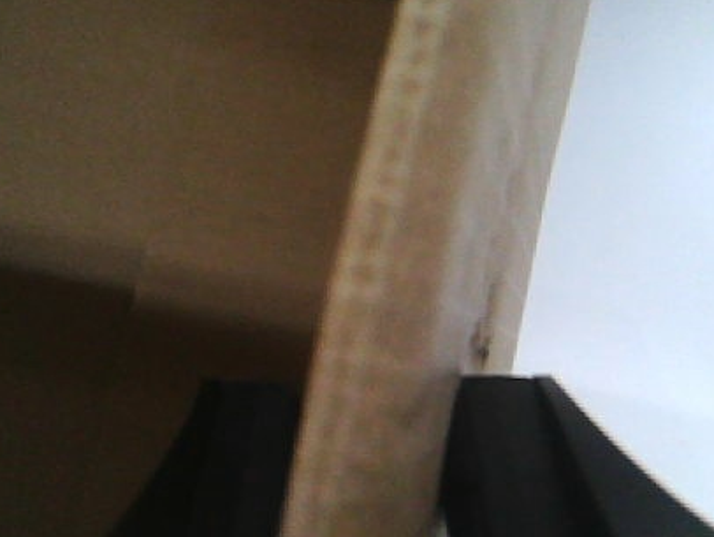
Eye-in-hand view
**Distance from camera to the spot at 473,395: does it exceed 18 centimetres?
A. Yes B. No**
B.

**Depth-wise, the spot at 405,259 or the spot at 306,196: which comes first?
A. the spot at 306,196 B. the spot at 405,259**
B.

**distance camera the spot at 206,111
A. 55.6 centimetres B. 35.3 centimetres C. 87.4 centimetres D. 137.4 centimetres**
B.

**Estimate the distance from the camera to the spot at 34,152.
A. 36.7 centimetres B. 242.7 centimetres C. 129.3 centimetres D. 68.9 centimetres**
A.

